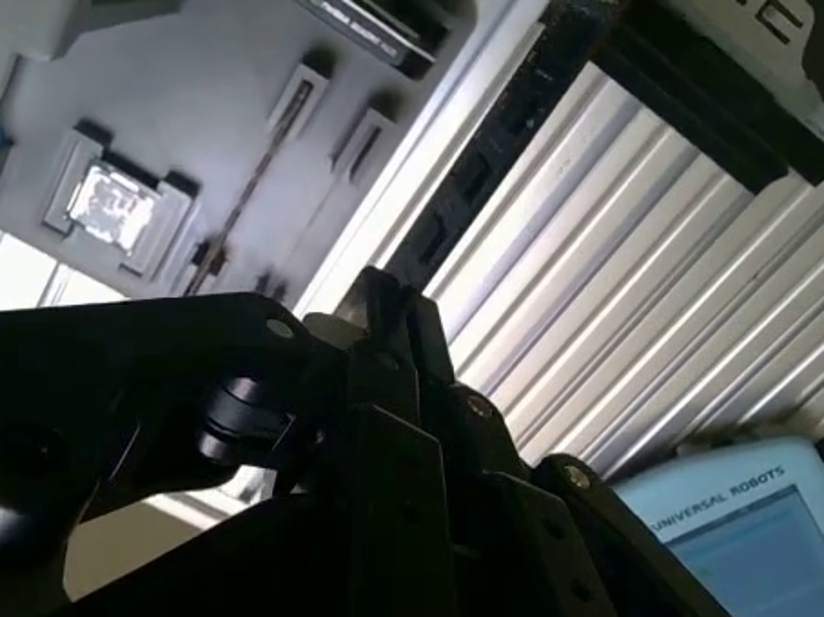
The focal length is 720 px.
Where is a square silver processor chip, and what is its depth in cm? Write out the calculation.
Position in the image: (109, 205)
Endpoints: (79, 188), (146, 227)
Apparent span = sqrt((146 - 79)^2 + (227 - 188)^2) = 78 px
Actual span ≈ 3.6 cm
Distance from the camera = focal length * actual span / apparent span = 720 * 3.6 / 78 = 33.2 cm
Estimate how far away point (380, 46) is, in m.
0.259
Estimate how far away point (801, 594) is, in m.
0.450
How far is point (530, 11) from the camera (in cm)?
32.3
